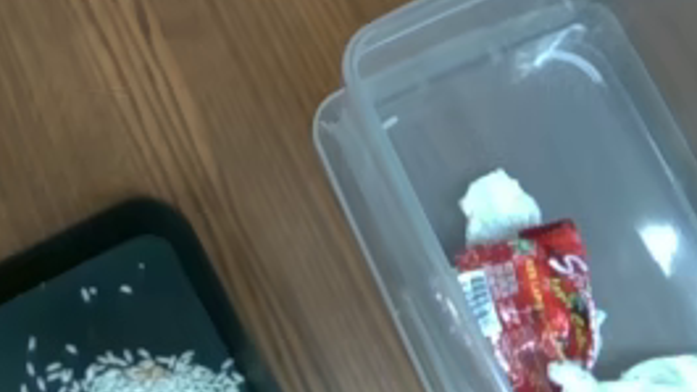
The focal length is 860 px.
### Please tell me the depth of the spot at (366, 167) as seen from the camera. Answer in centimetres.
44.5

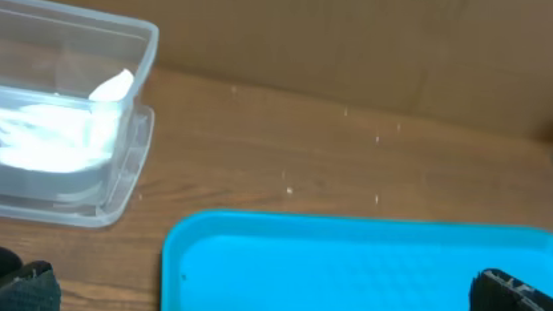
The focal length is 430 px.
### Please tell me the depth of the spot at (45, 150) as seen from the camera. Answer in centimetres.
30.9

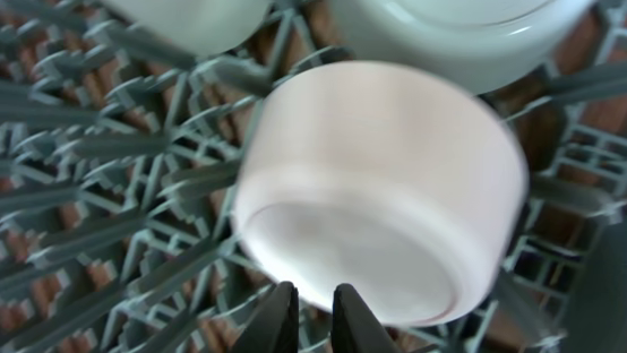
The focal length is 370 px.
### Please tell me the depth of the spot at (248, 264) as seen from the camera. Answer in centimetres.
23.4

